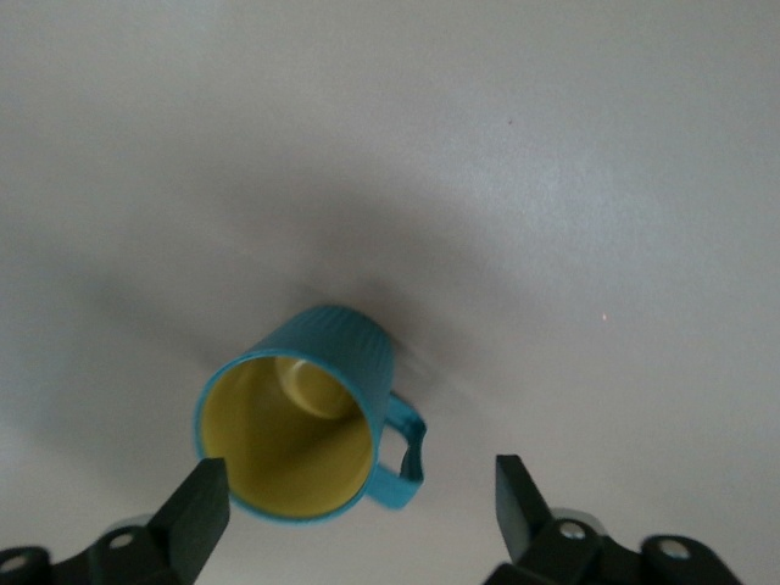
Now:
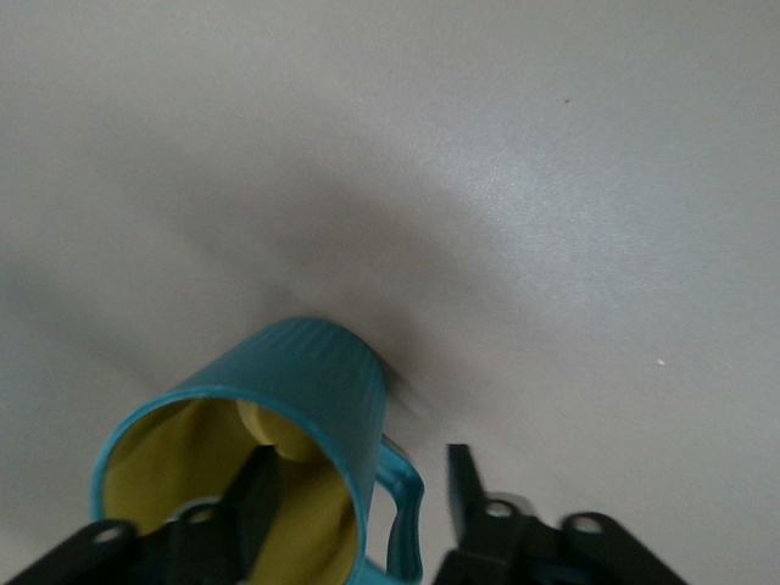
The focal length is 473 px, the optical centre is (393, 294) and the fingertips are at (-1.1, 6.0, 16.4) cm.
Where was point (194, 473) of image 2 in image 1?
[255, 424]
